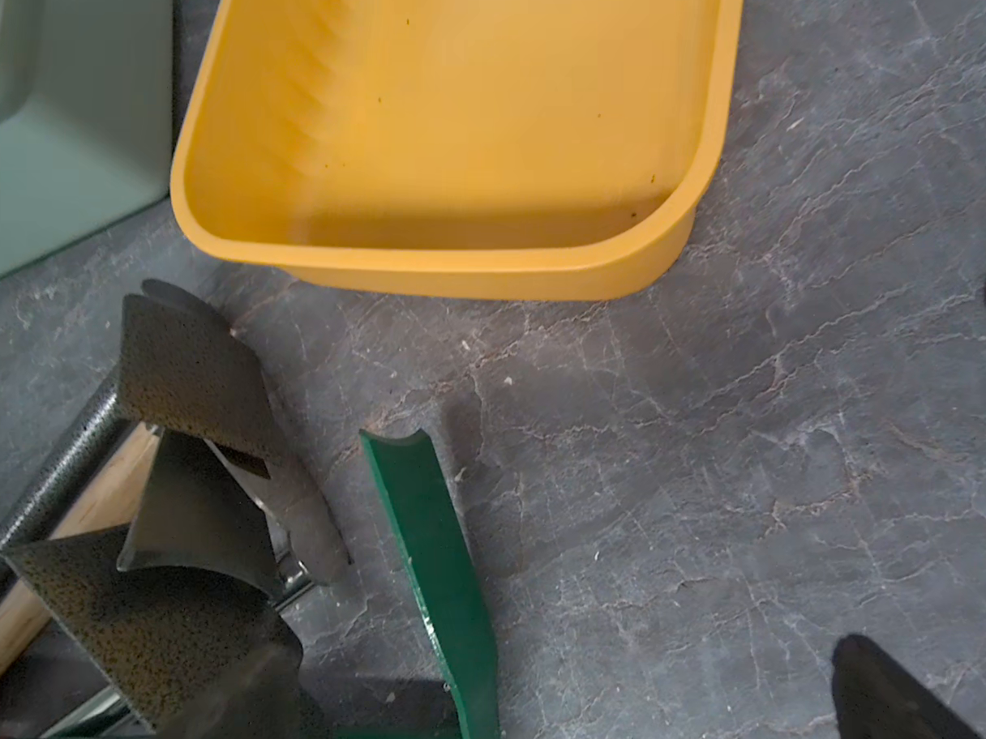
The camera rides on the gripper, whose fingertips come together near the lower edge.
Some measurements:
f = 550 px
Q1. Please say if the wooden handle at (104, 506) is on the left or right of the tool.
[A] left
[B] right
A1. [A]

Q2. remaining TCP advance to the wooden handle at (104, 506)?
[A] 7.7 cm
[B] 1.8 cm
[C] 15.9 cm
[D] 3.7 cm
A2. [C]

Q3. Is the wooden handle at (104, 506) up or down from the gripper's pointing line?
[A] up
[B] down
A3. [B]

